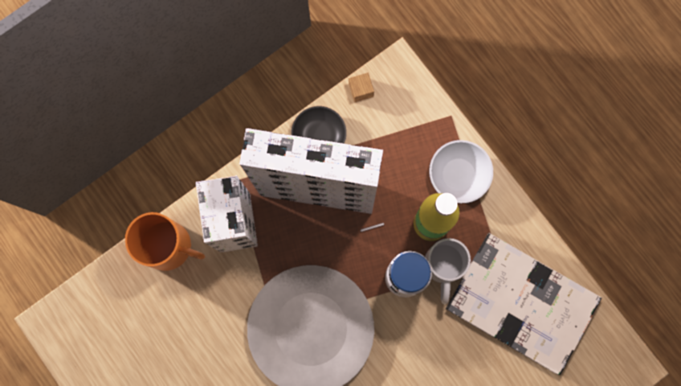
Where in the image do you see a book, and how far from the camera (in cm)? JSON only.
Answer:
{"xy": [524, 304], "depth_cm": 140.9}

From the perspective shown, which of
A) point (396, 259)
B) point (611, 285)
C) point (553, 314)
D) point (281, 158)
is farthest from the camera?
point (611, 285)

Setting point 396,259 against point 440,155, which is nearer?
point 396,259

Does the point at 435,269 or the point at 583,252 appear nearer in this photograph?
the point at 435,269

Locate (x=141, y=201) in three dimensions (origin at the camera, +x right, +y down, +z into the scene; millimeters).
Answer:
(-505, 21, 2168)

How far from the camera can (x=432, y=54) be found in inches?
87.44

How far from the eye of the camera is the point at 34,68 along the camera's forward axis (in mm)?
1489

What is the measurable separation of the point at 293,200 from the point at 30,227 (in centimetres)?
100.4

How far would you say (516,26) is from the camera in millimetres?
2230

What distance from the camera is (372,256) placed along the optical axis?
144.1 centimetres

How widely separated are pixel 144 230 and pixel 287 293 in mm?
261

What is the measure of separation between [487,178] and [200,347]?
0.558m

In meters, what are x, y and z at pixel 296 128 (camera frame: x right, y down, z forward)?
(-0.075, -0.111, 1.463)

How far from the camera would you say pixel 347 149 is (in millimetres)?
1182

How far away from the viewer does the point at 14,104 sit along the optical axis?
1550 millimetres

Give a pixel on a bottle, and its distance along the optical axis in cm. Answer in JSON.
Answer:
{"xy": [436, 216], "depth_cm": 126.7}

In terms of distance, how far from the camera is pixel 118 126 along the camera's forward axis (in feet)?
6.458

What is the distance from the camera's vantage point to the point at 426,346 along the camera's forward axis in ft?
4.651

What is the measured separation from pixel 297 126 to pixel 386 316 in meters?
0.356
